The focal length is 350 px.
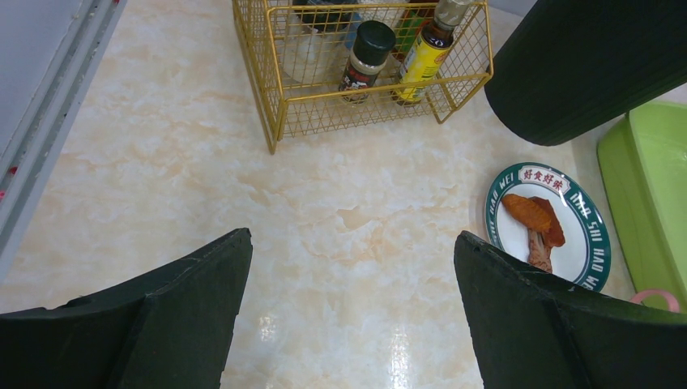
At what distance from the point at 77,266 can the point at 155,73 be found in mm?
238

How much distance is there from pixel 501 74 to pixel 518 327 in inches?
19.05

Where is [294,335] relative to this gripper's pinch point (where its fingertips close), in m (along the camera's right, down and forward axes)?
(-0.057, 0.127, 0.214)

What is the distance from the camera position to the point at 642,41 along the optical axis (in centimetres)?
33.2

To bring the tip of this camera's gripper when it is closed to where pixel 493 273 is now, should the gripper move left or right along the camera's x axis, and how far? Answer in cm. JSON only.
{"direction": "right", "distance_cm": 4.4}

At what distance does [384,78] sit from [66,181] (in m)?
0.402

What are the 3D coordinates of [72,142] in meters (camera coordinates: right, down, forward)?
(-0.299, -0.056, 0.373)

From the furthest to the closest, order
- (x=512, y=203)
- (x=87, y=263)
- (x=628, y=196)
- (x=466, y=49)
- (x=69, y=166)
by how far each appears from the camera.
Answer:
(x=466, y=49) > (x=628, y=196) > (x=512, y=203) > (x=69, y=166) > (x=87, y=263)

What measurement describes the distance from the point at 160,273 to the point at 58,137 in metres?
0.393

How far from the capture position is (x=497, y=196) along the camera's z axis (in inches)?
18.84

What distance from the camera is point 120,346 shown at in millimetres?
68

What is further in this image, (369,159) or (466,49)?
(466,49)

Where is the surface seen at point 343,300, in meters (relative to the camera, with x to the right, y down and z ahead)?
(-0.007, 0.118, 0.389)

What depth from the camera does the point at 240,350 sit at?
34.5 centimetres

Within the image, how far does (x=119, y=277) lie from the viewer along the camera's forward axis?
0.340 metres

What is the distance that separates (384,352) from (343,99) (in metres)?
0.297

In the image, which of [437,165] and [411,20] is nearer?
[411,20]

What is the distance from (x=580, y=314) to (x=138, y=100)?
18.47 inches

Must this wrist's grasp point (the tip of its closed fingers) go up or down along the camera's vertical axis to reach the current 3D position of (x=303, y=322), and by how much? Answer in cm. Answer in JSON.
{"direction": "down", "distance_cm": 11.6}

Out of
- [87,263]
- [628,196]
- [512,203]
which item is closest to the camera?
[87,263]

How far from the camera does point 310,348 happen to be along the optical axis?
36.3cm

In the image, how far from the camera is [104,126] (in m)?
0.387

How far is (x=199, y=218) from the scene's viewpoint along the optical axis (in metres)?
0.379

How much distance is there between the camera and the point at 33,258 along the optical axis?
12.89 inches

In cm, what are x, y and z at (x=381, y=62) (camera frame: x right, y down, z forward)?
(3.4, -13.9, 36.7)

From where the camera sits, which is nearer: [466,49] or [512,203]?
[512,203]

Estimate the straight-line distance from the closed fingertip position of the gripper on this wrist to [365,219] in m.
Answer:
0.283
